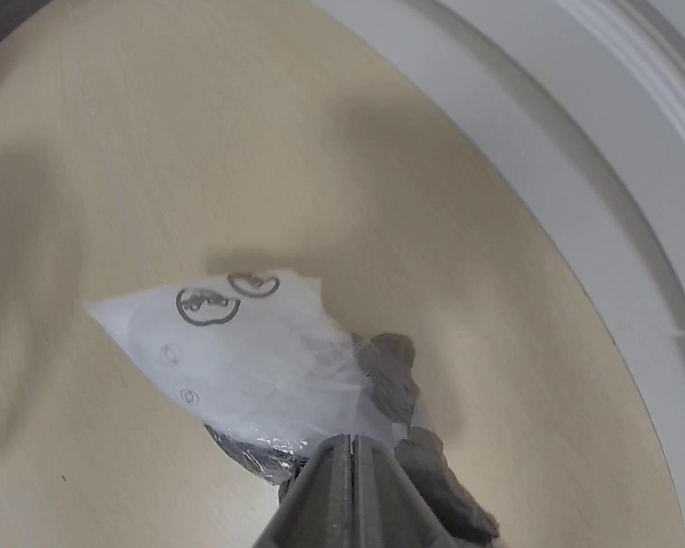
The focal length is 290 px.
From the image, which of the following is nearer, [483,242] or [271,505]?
[271,505]

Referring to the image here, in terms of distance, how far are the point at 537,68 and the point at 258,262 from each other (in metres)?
0.207

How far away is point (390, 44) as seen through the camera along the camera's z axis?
22.4 centimetres

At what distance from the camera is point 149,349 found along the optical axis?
0.096 m

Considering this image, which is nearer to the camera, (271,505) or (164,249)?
(271,505)

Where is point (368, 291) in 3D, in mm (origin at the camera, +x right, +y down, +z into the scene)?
(17, 11, 191)

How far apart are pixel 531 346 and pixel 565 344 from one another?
0.119ft

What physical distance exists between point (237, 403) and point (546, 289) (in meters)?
0.227

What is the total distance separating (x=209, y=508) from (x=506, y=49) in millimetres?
339

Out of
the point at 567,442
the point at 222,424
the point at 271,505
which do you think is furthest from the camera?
the point at 567,442

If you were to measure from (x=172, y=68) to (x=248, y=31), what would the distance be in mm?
88

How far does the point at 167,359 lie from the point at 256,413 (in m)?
0.039

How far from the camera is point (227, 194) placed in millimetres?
201

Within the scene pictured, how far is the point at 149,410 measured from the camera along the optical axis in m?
0.160

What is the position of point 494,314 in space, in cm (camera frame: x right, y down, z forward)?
(10.8, 2.8, 19.3)

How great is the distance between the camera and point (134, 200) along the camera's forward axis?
0.642ft

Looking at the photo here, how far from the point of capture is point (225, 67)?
0.768 feet

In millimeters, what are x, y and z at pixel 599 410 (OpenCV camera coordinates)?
(216, 111, 179)

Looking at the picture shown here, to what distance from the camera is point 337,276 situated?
191mm

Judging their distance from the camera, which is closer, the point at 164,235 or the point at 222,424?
the point at 222,424

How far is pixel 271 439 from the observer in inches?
3.87

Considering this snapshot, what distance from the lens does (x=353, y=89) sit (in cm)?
23.4

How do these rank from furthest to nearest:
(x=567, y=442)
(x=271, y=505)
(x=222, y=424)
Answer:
(x=567, y=442), (x=271, y=505), (x=222, y=424)
